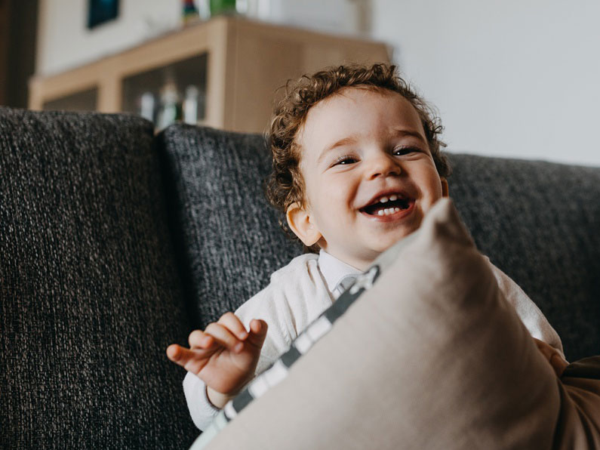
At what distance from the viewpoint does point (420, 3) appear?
2747 millimetres

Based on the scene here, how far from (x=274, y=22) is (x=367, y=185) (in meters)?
1.78

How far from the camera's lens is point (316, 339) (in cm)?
68

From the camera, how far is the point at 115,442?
97 cm

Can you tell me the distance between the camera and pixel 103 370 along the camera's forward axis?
3.29ft

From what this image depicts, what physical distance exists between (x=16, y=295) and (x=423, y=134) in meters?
0.51

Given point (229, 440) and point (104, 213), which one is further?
point (104, 213)

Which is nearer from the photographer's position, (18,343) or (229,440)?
(229,440)

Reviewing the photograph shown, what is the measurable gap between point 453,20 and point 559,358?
1.87 meters

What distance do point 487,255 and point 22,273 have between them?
68cm

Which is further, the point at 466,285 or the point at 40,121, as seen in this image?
the point at 40,121

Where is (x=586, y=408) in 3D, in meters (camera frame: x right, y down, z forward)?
(0.25, 0.16, 0.73)

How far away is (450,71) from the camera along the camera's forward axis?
2.63 meters

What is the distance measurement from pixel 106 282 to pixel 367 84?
401mm

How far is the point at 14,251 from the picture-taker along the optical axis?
1.01 meters

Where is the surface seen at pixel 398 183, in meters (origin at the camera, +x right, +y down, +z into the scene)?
(0.11, -0.05, 0.96)

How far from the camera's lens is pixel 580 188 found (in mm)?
1512

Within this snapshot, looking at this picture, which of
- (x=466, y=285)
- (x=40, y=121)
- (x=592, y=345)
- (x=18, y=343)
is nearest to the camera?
(x=466, y=285)

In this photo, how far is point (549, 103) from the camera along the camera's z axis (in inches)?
89.8

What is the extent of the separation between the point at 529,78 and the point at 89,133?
1508 millimetres

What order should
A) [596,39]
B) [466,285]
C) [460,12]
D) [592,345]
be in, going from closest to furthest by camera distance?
[466,285]
[592,345]
[596,39]
[460,12]

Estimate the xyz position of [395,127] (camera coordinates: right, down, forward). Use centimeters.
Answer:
(11, -11, 100)

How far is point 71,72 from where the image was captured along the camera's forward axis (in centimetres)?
341
